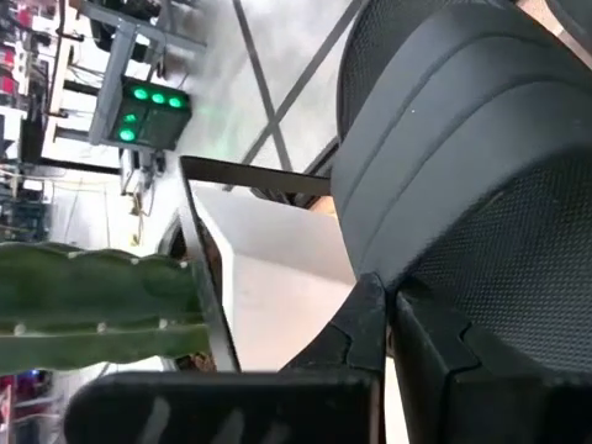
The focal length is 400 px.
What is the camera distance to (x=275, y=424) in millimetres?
35

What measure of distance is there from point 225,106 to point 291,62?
0.819 meters

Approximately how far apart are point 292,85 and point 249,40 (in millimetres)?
685

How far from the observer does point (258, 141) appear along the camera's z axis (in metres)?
2.318

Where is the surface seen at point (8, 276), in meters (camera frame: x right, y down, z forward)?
(-0.129, 0.025, 0.193)

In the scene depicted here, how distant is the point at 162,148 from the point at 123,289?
3501mm

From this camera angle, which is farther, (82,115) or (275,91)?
(82,115)

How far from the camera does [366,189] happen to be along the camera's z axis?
0.118 m

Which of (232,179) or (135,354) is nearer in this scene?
(232,179)

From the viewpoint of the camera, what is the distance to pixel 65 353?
0.210 m

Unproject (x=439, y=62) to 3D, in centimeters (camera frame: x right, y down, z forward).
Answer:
(3.9, -4.4, 10.6)

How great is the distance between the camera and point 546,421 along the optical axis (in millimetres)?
32

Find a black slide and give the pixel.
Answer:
(533, 185)

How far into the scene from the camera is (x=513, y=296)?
0.403 ft

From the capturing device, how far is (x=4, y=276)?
19.2 centimetres

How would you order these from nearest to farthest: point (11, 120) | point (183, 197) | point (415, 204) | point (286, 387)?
1. point (286, 387)
2. point (415, 204)
3. point (183, 197)
4. point (11, 120)

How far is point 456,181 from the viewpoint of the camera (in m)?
0.093

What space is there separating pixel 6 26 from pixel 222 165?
4.260 metres
